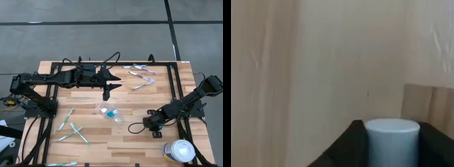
From the viewpoint of this photo, the spot at pixel 335,4 is 11.2 cm away.
Of the spot at pixel 306,135 and the spot at pixel 417,148, the shallower in depth is the spot at pixel 417,148.
From where the picture was taken, the spot at pixel 309,18 is about 11.6 cm away.
By my estimate, the spot at pixel 331,52 is 11.5 cm from the camera.
The camera depth at the spot at pixel 318,16 is 11.5 cm.
In camera coordinates, the spot at pixel 442,125 has a depth of 10.3 cm.
The spot at pixel 306,135 and the spot at pixel 442,125 are 6.3 cm apart.
